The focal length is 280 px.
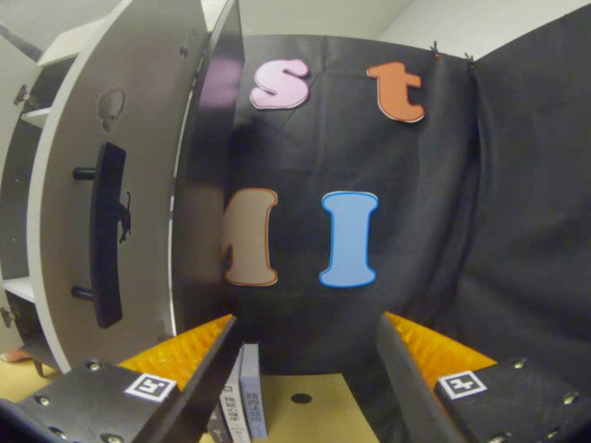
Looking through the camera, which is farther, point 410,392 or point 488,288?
point 488,288

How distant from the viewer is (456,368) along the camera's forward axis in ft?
0.25

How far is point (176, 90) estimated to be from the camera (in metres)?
0.33

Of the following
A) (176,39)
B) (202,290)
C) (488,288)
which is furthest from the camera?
(488,288)

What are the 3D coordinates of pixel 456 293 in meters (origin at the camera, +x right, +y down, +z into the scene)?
(0.551, 0.292, 0.782)

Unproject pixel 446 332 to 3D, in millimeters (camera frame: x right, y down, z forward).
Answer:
(536, 464, 787)

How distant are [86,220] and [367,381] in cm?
98.9

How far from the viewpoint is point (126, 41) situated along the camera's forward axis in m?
0.17

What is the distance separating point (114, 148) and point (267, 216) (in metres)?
0.63

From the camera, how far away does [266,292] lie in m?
0.79

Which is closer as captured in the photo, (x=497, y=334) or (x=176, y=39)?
(x=176, y=39)

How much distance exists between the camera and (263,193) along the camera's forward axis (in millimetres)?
779

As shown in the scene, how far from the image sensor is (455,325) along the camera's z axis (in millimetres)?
758

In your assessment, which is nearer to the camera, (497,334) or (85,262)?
(85,262)

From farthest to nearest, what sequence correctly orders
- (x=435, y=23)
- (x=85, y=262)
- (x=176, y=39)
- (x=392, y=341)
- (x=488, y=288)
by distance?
(x=435, y=23), (x=488, y=288), (x=176, y=39), (x=85, y=262), (x=392, y=341)

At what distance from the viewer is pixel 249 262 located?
0.78m

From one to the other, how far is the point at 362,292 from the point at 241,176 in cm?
54.1

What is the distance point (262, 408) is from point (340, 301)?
0.45m

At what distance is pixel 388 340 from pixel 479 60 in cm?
118.1

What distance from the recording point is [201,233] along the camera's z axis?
49.8cm

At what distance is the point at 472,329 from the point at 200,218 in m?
0.88

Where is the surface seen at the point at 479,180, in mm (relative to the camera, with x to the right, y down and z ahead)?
(623, -151, 752)

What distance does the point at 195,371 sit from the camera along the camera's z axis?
0.09 m
